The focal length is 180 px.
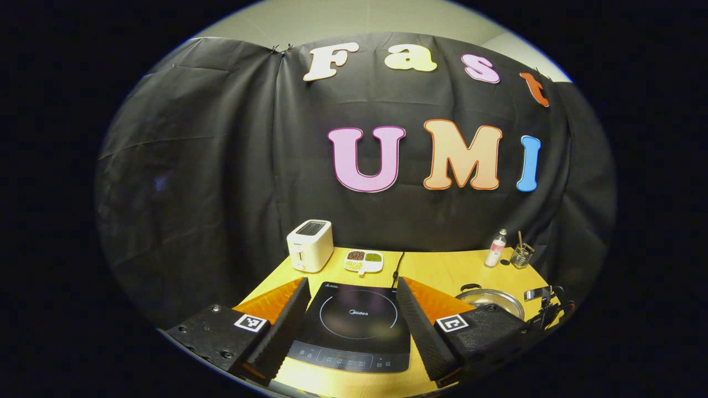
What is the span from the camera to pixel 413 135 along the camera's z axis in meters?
0.574

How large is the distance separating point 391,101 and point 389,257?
27.25 inches

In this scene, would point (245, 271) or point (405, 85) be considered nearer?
point (405, 85)

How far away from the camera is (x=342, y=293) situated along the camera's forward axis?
1.374 feet

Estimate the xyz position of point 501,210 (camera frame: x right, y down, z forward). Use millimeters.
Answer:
(644, 37, 569)

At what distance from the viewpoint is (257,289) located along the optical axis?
42.6 cm

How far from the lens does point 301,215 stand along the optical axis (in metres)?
0.748

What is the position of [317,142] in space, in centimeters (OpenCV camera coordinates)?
(-15.0, -27.9, 66.7)

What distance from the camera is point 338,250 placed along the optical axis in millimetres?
721

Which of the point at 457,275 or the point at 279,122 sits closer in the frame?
the point at 457,275

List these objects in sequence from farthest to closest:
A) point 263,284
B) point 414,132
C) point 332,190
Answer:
point 332,190 > point 414,132 > point 263,284

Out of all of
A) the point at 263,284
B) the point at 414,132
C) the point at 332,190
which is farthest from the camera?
the point at 332,190

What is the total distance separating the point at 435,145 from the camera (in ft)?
1.826

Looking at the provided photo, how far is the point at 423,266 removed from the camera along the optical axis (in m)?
0.598

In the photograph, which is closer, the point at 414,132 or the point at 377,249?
the point at 414,132

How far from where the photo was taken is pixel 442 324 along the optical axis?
0.061 metres

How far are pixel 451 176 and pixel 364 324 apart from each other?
1.992 ft

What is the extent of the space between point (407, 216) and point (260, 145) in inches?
28.05

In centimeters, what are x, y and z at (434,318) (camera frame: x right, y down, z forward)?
(4.7, 7.6, 7.4)

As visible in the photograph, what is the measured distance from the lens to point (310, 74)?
0.581 m

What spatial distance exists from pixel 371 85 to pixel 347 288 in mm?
809

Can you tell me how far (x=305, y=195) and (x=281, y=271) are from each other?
363 mm

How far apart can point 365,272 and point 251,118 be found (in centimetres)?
86.3
